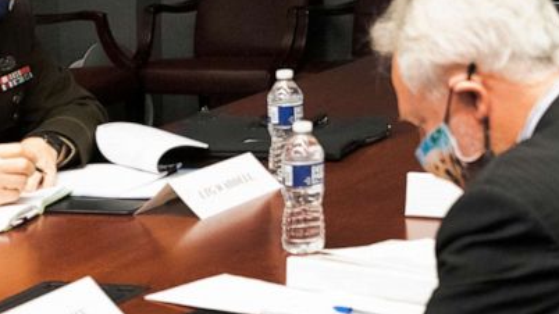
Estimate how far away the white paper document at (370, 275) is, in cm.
244.3
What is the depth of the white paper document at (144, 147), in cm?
327.3
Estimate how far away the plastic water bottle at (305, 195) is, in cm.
278.3
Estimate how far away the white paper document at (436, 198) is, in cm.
294.3
